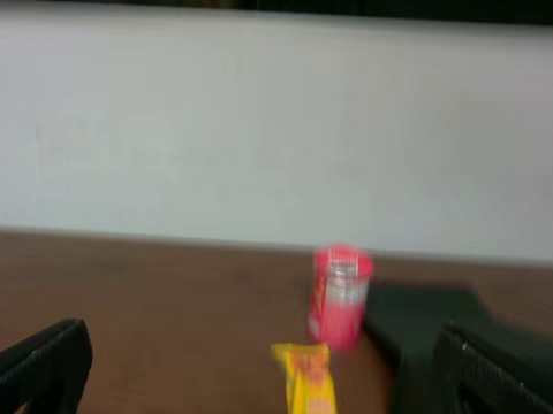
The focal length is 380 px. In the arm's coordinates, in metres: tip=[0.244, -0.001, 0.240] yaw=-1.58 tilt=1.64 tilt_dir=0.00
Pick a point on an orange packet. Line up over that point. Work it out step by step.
Orange packet: pixel (305, 377)
Where the gripper would land: below the picture
Error right in the picture: about 0.058 m
Error up in the picture: about 0.201 m
Picture right, in the arm's axes = (cos(yaw), sin(yaw)) = (cos(-1.58), sin(-1.58)) = (-0.009, -1.000)
Picture up, in the arm's axes = (-sin(yaw), cos(yaw)) = (1.000, -0.009)
Move = error right * picture right + error up * picture up = 0.058 * (-0.009, -1.000) + 0.201 * (1.000, -0.009) = (0.200, -0.060) m
Goal = tip + move = (0.244, -0.001) + (0.200, -0.060) = (0.444, -0.061) m
Length of the move = sqrt(0.200^2 + (-0.060)^2) = 0.209 m
Already lined up (within 0.02 m)? 0.209 >= 0.02, so no
